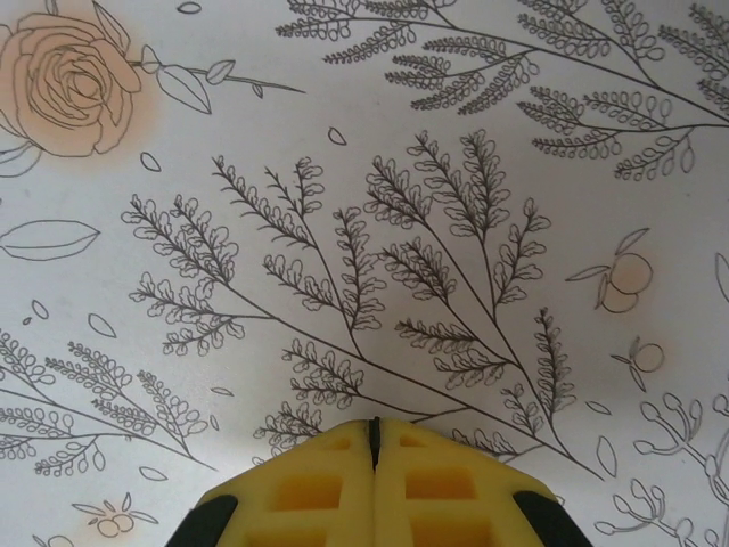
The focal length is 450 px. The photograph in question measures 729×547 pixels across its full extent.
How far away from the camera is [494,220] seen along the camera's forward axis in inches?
3.64

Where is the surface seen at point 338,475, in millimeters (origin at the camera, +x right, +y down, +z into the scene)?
(-5, 32, 70)

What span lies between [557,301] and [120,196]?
94 mm

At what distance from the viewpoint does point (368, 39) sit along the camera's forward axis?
85 mm

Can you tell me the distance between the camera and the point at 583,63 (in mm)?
86

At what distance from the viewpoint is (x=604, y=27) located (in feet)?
0.279

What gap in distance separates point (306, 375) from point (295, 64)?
0.211 feet

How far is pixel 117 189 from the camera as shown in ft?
0.294

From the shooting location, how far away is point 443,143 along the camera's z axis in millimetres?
89

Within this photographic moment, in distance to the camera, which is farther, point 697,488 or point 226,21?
point 697,488

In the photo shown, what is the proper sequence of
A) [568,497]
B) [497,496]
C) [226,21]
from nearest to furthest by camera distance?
1. [497,496]
2. [226,21]
3. [568,497]

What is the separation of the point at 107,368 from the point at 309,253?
0.171ft

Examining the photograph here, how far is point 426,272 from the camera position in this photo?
94mm

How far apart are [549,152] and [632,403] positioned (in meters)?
0.061

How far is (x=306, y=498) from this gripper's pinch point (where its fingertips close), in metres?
0.024

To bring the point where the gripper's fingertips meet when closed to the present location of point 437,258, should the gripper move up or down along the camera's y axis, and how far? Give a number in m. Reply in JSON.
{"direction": "up", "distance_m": 0.039}

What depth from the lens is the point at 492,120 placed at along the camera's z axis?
88 millimetres

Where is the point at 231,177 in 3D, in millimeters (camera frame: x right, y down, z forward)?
(-27, -19, 90)

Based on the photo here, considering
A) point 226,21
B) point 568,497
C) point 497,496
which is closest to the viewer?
point 497,496

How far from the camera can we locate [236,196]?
9.0 cm

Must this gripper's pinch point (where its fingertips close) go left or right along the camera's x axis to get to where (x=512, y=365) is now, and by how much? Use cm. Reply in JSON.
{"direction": "right", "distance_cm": 3.1}

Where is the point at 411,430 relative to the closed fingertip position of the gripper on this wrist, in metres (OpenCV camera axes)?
(0.007, -0.005, -0.008)

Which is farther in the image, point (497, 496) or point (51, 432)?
point (51, 432)

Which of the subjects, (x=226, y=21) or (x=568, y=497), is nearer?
(x=226, y=21)

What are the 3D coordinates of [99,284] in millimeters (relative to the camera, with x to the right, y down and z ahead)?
(-57, 2, 94)

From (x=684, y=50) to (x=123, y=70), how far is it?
0.109m

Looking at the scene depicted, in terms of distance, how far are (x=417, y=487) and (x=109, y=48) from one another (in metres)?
0.097
